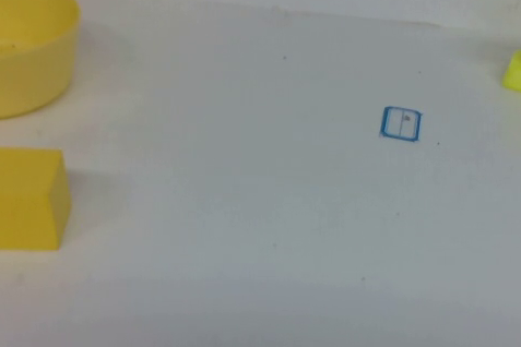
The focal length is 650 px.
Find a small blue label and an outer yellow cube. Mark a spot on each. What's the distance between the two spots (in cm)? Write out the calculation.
Small blue label: pixel (400, 122), depth ≈ 44.9 cm
Outer yellow cube: pixel (20, 200), depth ≈ 30.5 cm
Difference across the image ≈ 20.9 cm
Depth difference = 44.9 − 30.5 = 14.4 cm
Total distance = √(difference across the image² + depth difference²) = √(20.9² + 14.4²) = 25.4 cm
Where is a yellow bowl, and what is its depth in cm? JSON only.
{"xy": [10, 25], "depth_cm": 46.3}
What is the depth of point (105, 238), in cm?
34.0
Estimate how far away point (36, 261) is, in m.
0.323
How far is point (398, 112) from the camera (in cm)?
45.9
